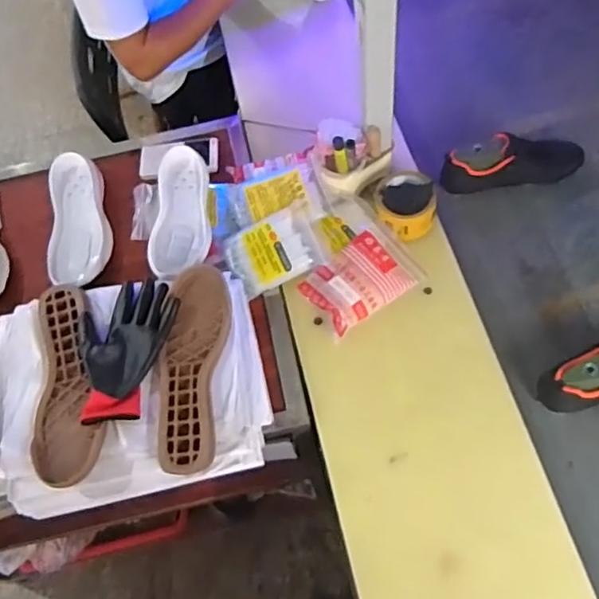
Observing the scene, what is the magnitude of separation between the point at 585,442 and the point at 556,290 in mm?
239

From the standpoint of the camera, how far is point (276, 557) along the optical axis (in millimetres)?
1433

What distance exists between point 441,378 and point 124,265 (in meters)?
0.515

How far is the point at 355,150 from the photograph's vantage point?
910 mm

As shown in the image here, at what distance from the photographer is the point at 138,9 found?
1084 millimetres

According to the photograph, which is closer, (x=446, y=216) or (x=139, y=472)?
(x=139, y=472)

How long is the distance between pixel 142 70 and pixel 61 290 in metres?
0.512

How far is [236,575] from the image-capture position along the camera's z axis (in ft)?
4.636

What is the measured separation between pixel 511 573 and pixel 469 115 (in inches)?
31.86

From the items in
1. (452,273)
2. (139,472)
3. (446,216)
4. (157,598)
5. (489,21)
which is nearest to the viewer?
(139,472)

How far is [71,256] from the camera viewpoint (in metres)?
0.938

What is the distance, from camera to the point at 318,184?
0.948 meters

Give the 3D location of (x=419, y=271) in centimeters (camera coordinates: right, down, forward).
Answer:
(18.2, -4.3, 88.7)

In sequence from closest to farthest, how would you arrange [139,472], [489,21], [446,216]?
[139,472]
[446,216]
[489,21]

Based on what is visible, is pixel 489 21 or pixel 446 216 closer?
pixel 446 216

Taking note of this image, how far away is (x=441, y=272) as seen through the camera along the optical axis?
888mm

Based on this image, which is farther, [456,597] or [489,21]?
[489,21]

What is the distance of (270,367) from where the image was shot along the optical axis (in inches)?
32.99

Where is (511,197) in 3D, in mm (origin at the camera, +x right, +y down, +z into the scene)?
(369, -178, 1016)

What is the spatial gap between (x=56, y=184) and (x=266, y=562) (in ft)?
3.285

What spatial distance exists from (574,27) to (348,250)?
74.2 cm

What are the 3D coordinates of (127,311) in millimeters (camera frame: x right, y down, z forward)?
(-247, 18, 838)

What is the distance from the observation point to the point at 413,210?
89.7cm
